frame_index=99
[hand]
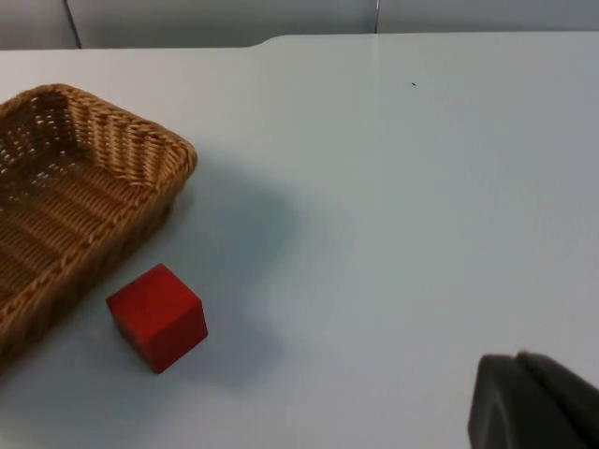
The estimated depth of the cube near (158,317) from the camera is 41 cm.
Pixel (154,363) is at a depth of 43 cm.
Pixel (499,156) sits 60 cm from the camera.
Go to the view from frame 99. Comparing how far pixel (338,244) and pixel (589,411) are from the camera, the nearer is pixel (589,411).
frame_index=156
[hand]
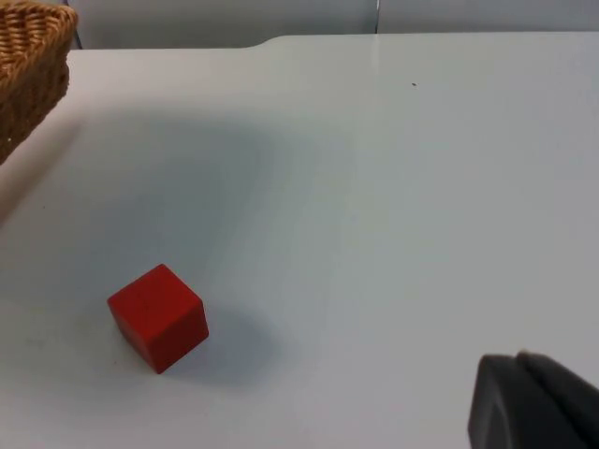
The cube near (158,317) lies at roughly 41 cm from the camera.
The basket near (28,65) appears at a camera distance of 47 cm.
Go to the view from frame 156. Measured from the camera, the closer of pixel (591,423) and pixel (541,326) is pixel (591,423).
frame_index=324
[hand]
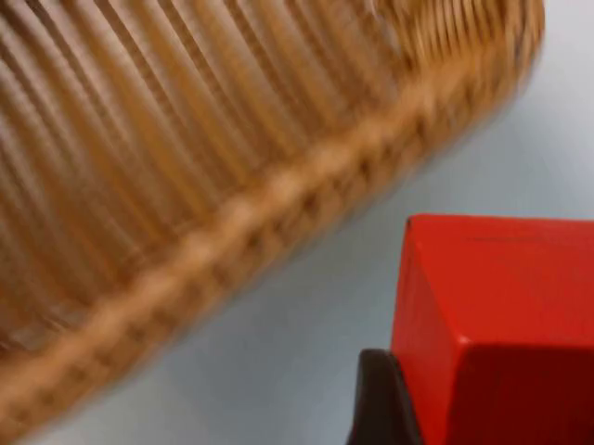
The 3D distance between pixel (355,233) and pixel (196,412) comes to 14 cm.
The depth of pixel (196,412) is 34 cm.
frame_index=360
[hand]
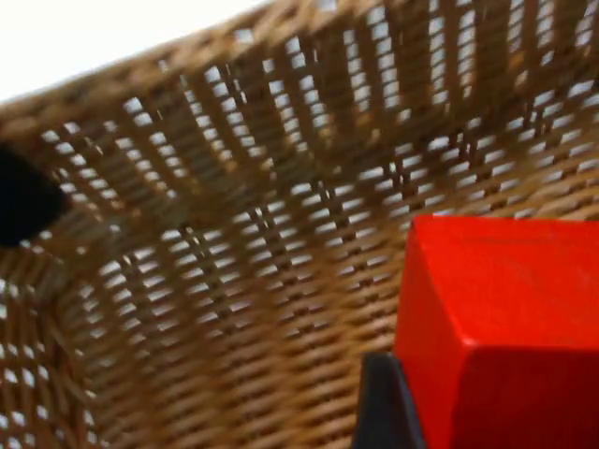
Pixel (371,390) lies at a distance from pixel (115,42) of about 24 cm.
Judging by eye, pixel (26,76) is 28 cm from the camera.
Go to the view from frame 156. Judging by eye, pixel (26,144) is 62 cm from the camera.
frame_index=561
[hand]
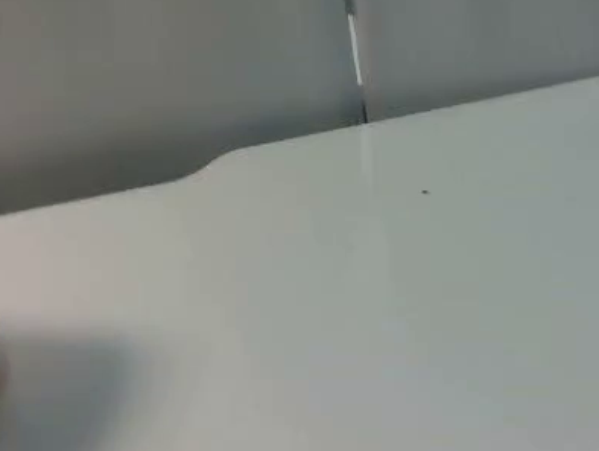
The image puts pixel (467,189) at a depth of 76 cm.
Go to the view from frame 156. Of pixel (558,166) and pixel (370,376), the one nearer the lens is pixel (370,376).
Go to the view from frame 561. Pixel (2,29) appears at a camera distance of 80 cm.
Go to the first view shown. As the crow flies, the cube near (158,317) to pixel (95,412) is 8 cm.
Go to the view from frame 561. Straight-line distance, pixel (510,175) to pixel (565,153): 6 cm.
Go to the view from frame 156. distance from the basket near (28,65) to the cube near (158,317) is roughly 24 cm
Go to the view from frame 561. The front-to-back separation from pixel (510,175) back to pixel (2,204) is 13 cm.
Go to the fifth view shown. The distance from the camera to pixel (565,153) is 78 cm.
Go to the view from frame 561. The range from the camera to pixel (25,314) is 73 cm.
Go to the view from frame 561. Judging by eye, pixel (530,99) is 85 cm from the camera.
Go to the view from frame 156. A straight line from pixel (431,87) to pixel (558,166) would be 18 cm long.
